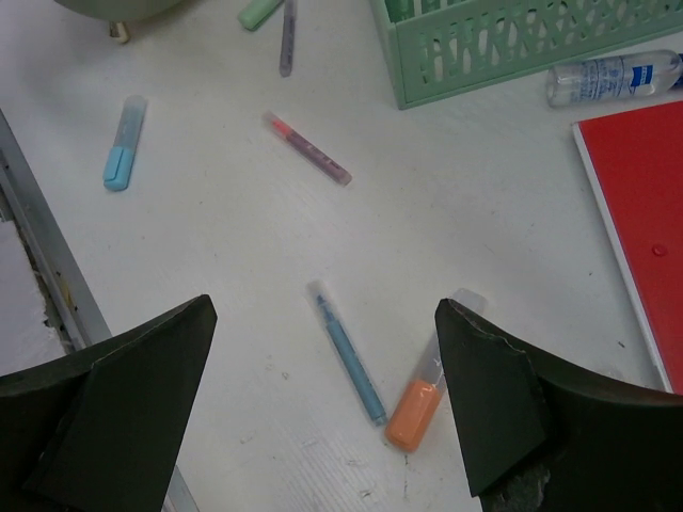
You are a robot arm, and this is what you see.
> Need the farther of the point at column 220, row 149 and the orange highlighter at column 427, row 389 from the camera.
point at column 220, row 149
> What's the camera's distance to the blue pen at column 349, row 352 (centimeters)? Digits only.
30.8
> depth from camera for the point at column 372, row 420
Answer in centimeters. Digits only.
28.9
> Which is the more faraway one, the point at column 448, row 435 or the point at column 358, row 309?
point at column 358, row 309
> Of the point at column 98, row 136 and the point at column 575, row 233, which is a longer way from the camera?
point at column 98, row 136
> How far from the point at column 220, row 149 is the blue pen at column 349, row 352 (centimeters)? Digits only.
24.8
> does the point at column 261, row 337 sit further than 79 cm away from the lens
no
